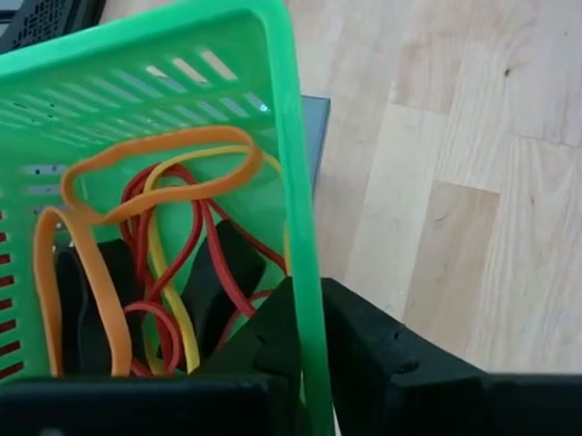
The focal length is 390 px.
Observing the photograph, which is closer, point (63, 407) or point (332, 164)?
point (63, 407)

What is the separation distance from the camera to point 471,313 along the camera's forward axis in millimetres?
283

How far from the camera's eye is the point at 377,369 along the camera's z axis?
63mm

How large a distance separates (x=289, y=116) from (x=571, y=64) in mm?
318

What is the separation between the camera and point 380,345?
67 millimetres

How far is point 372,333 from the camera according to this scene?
72mm

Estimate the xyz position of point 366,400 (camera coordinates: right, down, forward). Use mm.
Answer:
(13, 32, 68)

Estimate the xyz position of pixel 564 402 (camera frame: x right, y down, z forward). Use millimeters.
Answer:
(25, 17, 36)

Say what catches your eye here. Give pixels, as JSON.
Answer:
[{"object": "green mesh tray", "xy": [125, 109]}]

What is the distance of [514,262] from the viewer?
0.938 ft

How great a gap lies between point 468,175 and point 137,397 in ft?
0.996

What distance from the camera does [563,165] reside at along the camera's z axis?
0.958 ft

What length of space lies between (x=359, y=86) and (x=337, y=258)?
0.446 ft

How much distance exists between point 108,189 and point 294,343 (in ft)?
0.475

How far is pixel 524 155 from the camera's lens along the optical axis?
0.295 metres

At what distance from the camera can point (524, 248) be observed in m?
0.286

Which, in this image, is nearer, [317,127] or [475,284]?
[317,127]

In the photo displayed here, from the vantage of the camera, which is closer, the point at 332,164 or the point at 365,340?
the point at 365,340
